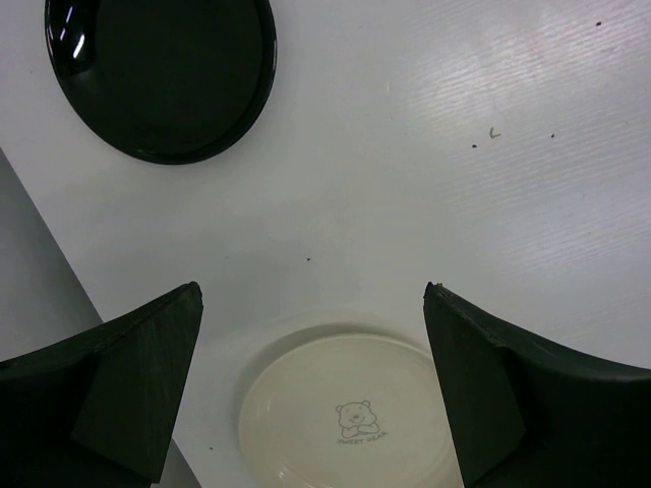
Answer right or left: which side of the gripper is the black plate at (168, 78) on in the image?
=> left
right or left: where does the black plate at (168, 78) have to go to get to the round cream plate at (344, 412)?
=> right
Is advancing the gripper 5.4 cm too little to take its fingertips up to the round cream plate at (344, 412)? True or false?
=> false
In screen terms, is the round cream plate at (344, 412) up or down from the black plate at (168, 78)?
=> down
